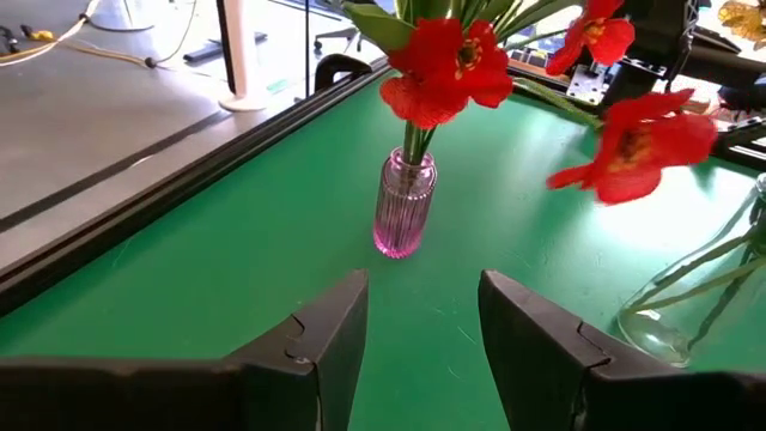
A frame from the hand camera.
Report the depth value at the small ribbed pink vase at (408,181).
11.5 in
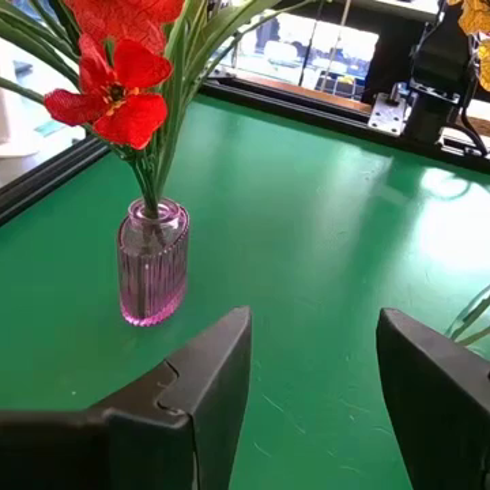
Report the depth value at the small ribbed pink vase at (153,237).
11.2 in
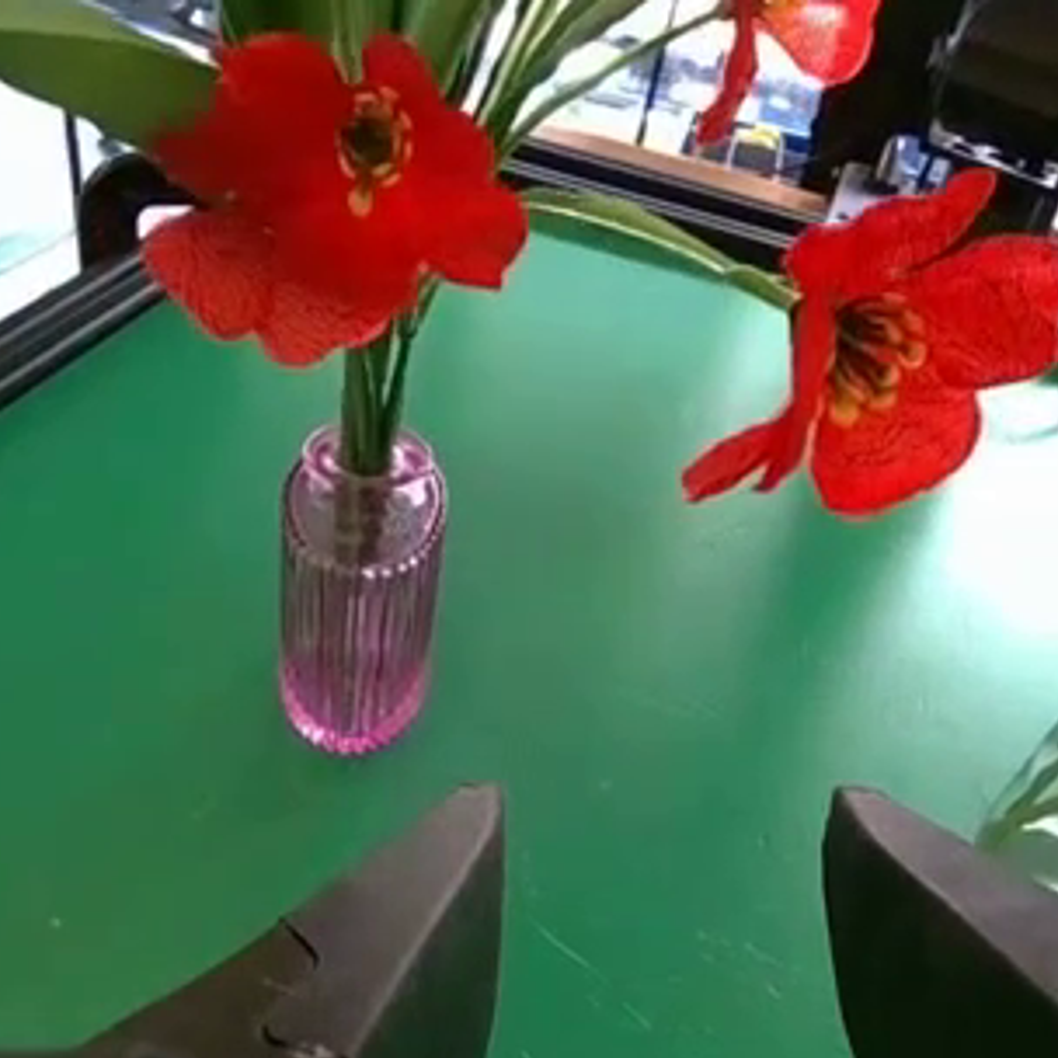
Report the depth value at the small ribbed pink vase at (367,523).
11.2 in
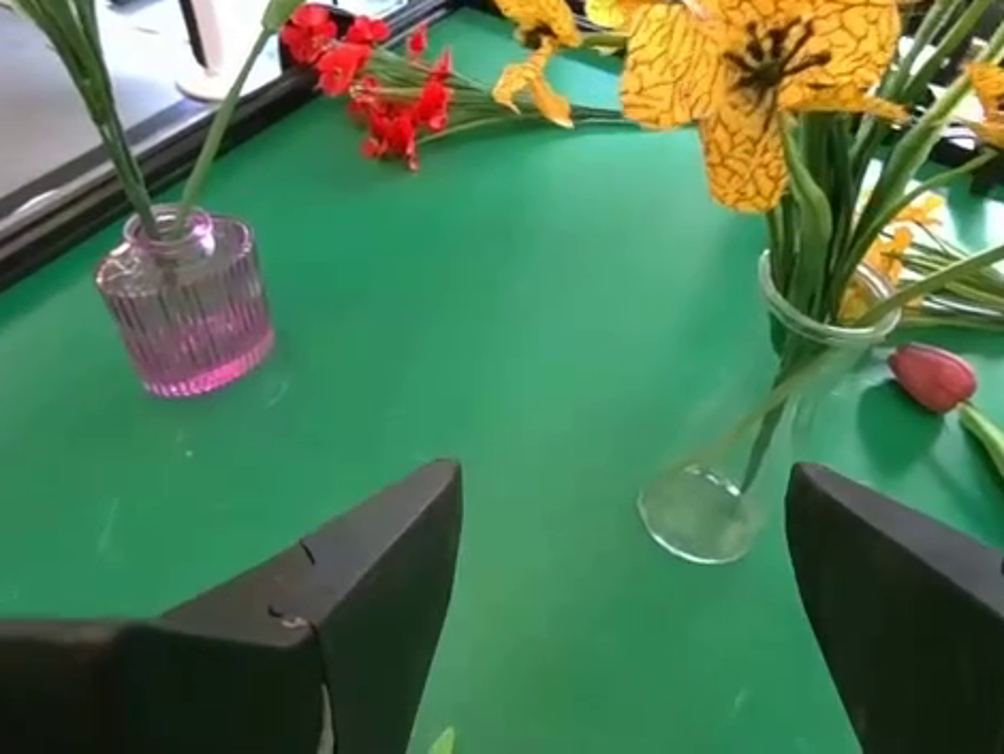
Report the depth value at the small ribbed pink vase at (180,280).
11.5 in
